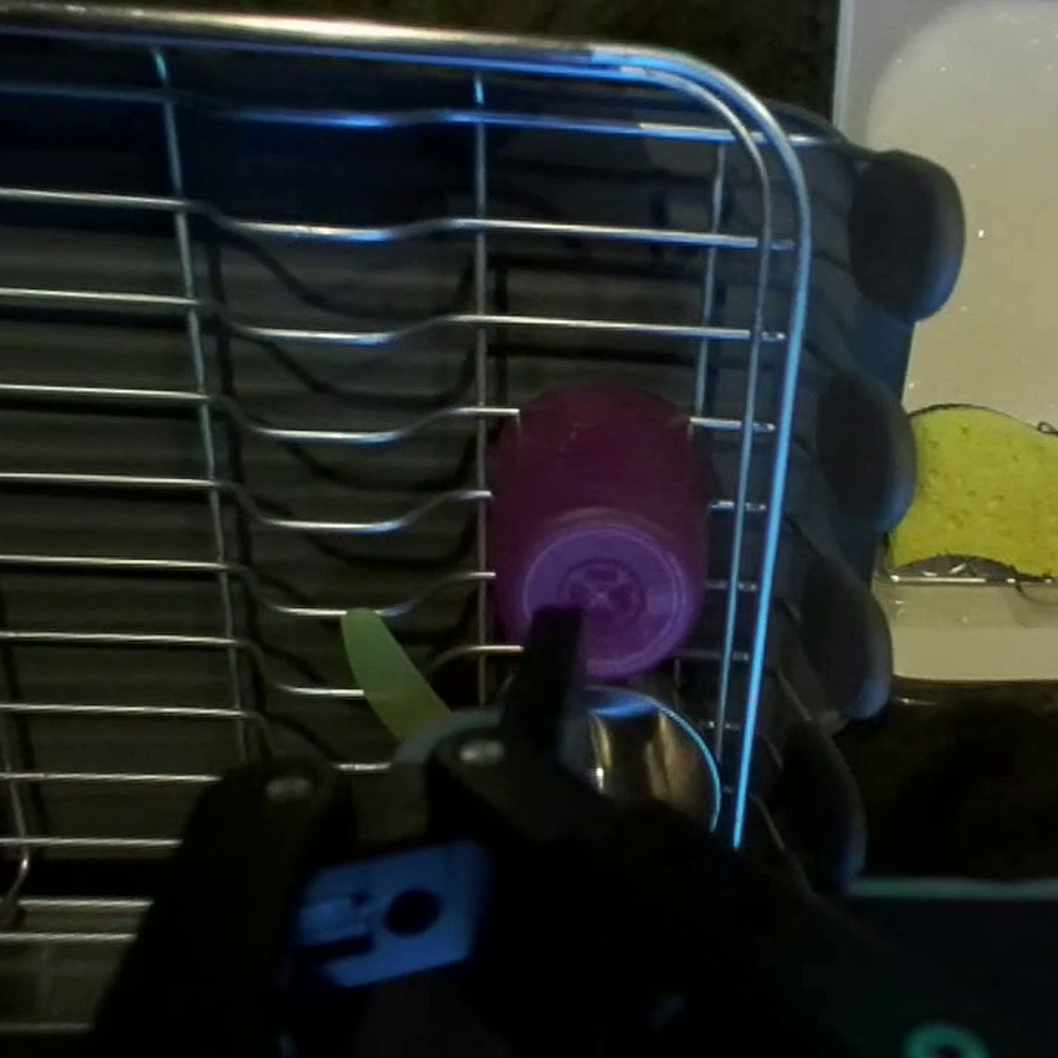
**Question:** Which side of the yellow sponge seen at <1023, 492> is the midpoint between the yellow sponge seen at <1023, 492> and the upturned purple cup seen at <601, 559>, left or right?
**Answer:** Left

**Question:** Listing them right to left as the camera sees them, which should I name first, the upturned purple cup seen at <601, 559> or the yellow sponge seen at <1023, 492>?
**Answer:** The yellow sponge

**Question:** If you pull the dish rack seen at <213, 479> toward the centre of the photo, on which side of it are you, left or right?
**Answer:** Right

**Question:** Raising the minimum range of a depth filter until one of the yellow sponge seen at <1023, 492> or the upturned purple cup seen at <601, 559> is dropped, which goes first?
**Answer:** The upturned purple cup

**Question:** In which direction, right or left, would the dish rack seen at <213, 479> travel across the frame if it were brought toward the middle?
**Answer:** Right

